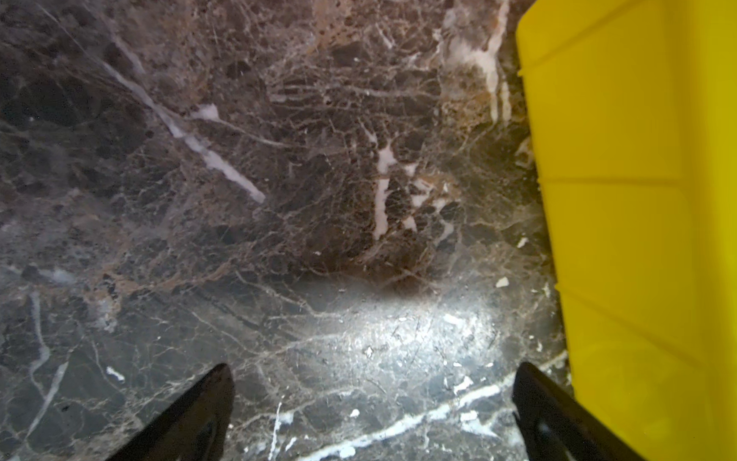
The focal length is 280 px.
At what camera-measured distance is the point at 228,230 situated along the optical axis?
13.1 cm

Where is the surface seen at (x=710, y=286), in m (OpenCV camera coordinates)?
(0.083, 0.013, 0.067)

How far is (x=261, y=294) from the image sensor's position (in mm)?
136

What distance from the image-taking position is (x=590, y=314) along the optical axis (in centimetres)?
11.5

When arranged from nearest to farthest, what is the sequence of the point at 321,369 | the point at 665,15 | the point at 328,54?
the point at 665,15, the point at 328,54, the point at 321,369

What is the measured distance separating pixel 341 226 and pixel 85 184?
11.5cm

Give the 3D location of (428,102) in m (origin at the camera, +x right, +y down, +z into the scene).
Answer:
(0.026, -0.053, 0.122)

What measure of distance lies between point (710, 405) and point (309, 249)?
136 millimetres

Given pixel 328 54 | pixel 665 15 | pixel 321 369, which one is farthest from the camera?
pixel 321 369

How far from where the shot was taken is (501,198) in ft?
0.422

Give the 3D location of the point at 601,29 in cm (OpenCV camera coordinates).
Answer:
(6.6, -5.3, 7.7)

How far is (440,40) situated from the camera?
11.8 cm

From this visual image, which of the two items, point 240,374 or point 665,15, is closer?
point 665,15

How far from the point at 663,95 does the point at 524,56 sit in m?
0.061

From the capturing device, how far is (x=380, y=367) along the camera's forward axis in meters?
0.142

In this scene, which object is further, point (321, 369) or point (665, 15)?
point (321, 369)

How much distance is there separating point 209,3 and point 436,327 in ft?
0.544

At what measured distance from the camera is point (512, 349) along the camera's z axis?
0.140 meters

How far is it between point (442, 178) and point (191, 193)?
0.113 meters

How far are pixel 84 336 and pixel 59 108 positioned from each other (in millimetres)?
97

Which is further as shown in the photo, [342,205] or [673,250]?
[342,205]

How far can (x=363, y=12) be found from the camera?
11.6 cm

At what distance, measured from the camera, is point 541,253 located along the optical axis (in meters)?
0.133
